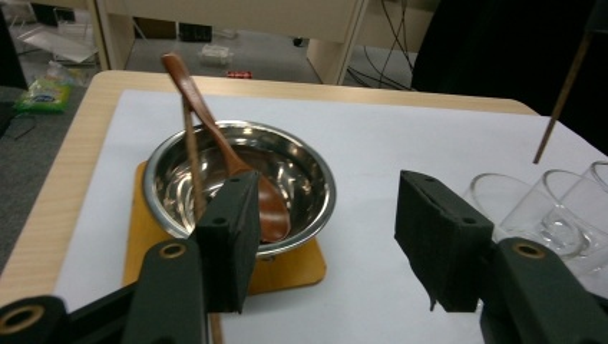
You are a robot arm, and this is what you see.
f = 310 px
How far away does the point at (151, 132) sit from the point where this was shot, in inches? No need to be exact. Return JSON.
Answer: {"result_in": 12}
Distance from camera to the point at (210, 128) minus distance to the point at (182, 263): what is it, in inches? No need to be exact. Return JSON.
Answer: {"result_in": 7}
Tell me the distance from the viewpoint to the point at (416, 301). Report lengths in inches. No need to be exact. Return JSON.
Answer: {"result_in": 9}
